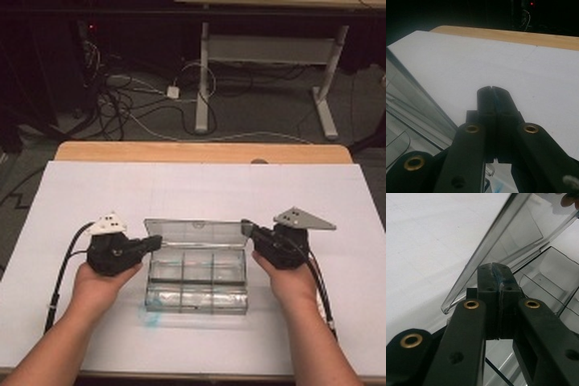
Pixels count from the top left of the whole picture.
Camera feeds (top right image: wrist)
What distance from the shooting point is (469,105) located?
24.9 centimetres

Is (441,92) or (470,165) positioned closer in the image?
(470,165)

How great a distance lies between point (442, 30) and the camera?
0.531m

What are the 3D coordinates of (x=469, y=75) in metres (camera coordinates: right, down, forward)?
(-0.024, -0.038, 0.309)

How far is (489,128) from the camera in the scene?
0.081 metres

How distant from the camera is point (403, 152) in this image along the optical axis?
0.204 meters

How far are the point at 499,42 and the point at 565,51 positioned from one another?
5.37 inches

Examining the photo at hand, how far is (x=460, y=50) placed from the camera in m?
0.386

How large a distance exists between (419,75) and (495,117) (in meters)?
0.290

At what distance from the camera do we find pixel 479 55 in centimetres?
36.0

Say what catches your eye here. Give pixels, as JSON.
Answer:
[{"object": "lid", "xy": [407, 96]}]

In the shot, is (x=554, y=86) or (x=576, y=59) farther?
(x=576, y=59)

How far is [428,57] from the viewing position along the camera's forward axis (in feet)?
1.275

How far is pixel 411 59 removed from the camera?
1.309 ft

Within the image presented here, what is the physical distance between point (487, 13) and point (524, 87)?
1.233m

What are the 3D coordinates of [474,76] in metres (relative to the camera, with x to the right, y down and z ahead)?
(-0.015, -0.036, 0.305)

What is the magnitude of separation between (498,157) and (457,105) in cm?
17.9

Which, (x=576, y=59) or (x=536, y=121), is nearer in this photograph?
(x=536, y=121)
